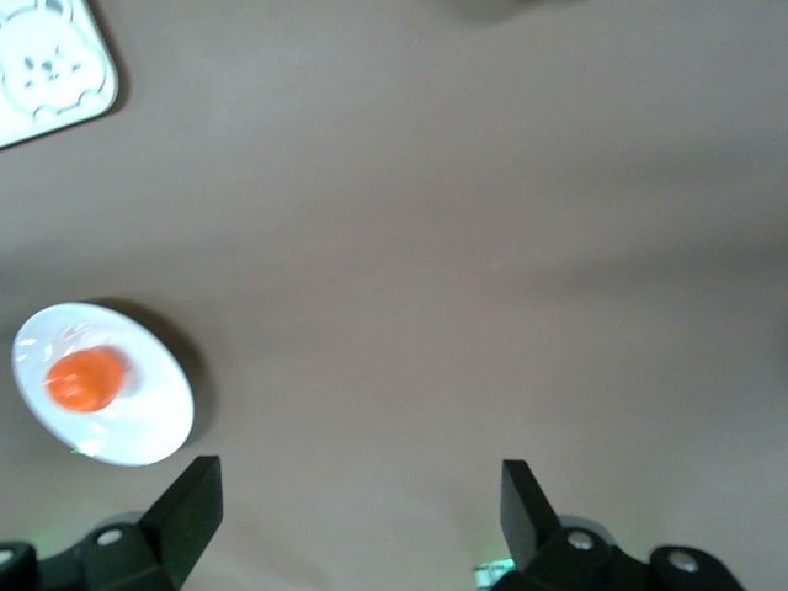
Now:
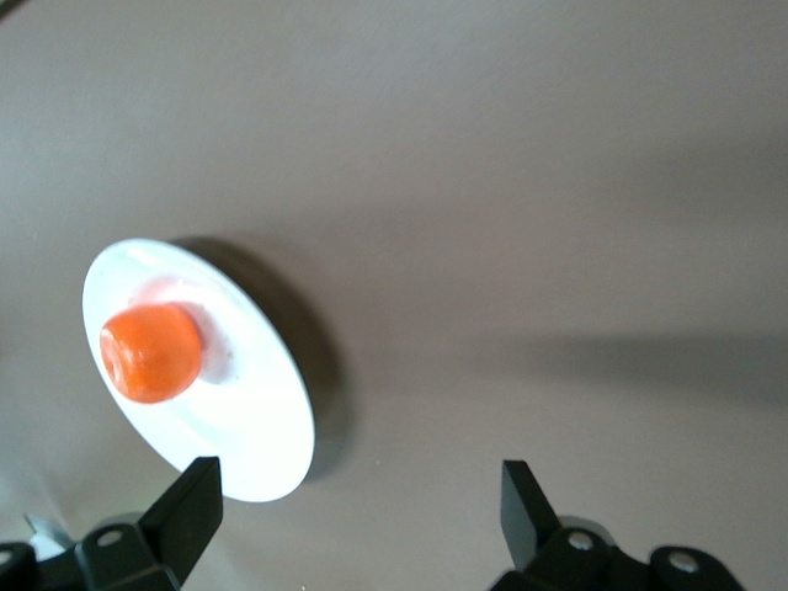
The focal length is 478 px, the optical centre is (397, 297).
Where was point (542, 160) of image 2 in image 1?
[294, 259]
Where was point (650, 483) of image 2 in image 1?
[370, 398]
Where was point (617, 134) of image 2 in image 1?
[321, 249]
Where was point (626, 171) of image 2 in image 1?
[327, 263]
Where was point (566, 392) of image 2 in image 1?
[326, 361]
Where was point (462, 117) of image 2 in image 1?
[257, 242]
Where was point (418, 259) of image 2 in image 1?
[246, 306]
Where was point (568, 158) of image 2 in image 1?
[304, 258]
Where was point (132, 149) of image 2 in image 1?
[64, 256]
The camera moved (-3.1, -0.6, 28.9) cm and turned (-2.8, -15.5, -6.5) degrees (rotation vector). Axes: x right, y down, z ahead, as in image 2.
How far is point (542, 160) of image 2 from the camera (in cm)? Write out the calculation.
Match in image 1: (294, 259)
Lens distortion: small
Corrected for the turn = (294, 259) rotated by (2.8, 15.5, 6.5) degrees = (431, 232)
Parallax in x = 431 - 542 = -111 px
Pixels from centre = 431 - 397 = 34 px
Depth = (focal length * move right - pixels from centre * move ahead) / parallax = (478 * (-3.1) - 34 * 28.9) / (-111) = (-1481.8 - 982.6) / (-111) = -2464.4 / (-111) = 22.2 cm
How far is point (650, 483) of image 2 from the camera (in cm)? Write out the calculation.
Match in image 1: (370, 398)
Lens distortion: small
Corrected for the turn = (370, 398) rotated by (2.8, 15.5, 6.5) degrees = (490, 379)
Parallax in x = 490 - 650 = -160 px
Pixels from centre = 490 - 397 = 93 px
Depth = (focal length * move right - pixels from centre * move ahead) / parallax = (478 * (-3.1) - 93 * 28.9) / (-160) = (-1481.8 - 2687.7) / (-160) = -4169.5 / (-160) = 26.1 cm
